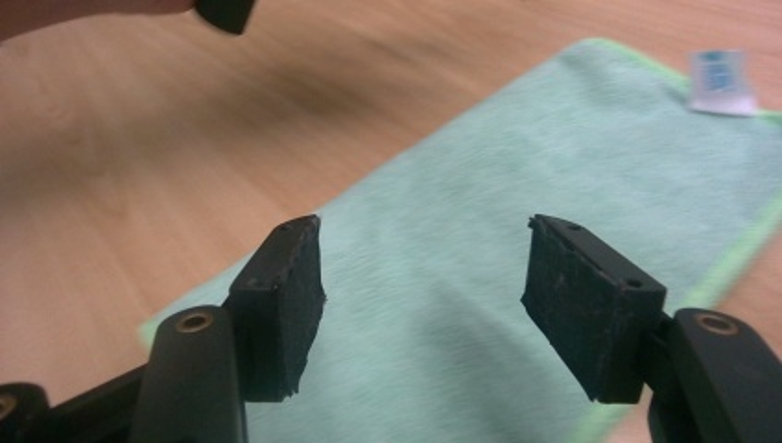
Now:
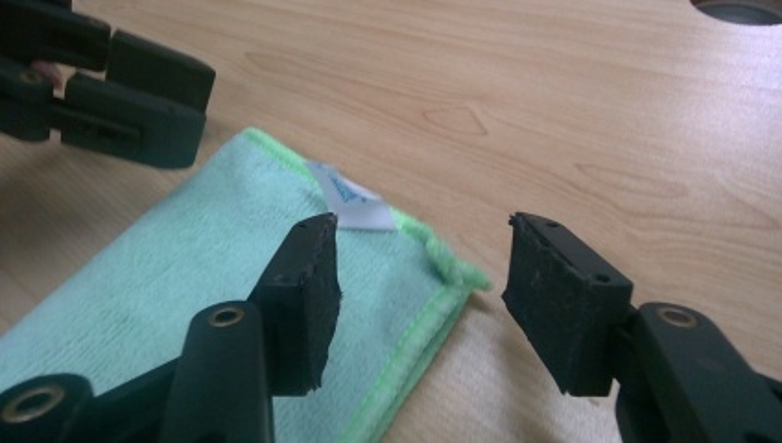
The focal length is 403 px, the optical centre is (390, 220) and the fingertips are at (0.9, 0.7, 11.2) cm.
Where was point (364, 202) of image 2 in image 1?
[733, 90]
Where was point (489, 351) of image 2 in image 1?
out of view
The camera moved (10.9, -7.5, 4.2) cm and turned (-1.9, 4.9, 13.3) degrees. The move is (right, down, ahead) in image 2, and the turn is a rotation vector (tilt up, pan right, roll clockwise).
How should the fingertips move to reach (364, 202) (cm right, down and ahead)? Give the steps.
Same point in image 1: (733, 90)
Lens distortion: small
With the camera's turn undone = (733, 90) rotated by (1.9, -4.9, -13.3) degrees = (644, 15)
Shift in x = 644 - 364 = 280 px
Pixels from centre = 644 - 390 = 254 px
Depth = (focal length × move right - pixels from centre × move ahead) / shift = (403 × 10.9 - 254 × 4.2) / 280 = (4392.7 - 1066.8) / 280 = 3325.9 / 280 = 11.9 cm
Right of the camera = (x - centre x) × depth / focal length = (364 - 390) × 11.9 / 403 = -0.8 cm
Down from the camera = (y - centre y) × depth / focal length = (202 - 220) × 11.9 / 403 = -0.5 cm
From the fingertips = (right, down, depth) - fingertips = (-0.8, -0.5, 11.9) - (0.9, 0.7, 11.2) = (-1.7, -1.2, 0.7) cm
If I closed now, would that point be between the fingertips? maybe
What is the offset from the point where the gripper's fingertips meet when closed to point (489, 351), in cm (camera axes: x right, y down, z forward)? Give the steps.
Same point in image 1: out of view, so can't triangulate
Depth by eye ≈ 11.8 cm
Right of the camera = (x - centre x) × depth / focal length = (489 - 390) × 11.8 / 403 = 2.9 cm
Down from the camera = (y - centre y) × depth / focal length = (351 - 220) × 11.8 / 403 = 3.8 cm
From the fingertips = (right, down, depth) - fingertips = (2.9, 3.8, 11.8) - (0.9, 0.7, 11.2) = (2.0, 3.1, 0.6) cm
If I closed now, would that point be between the fingertips? no
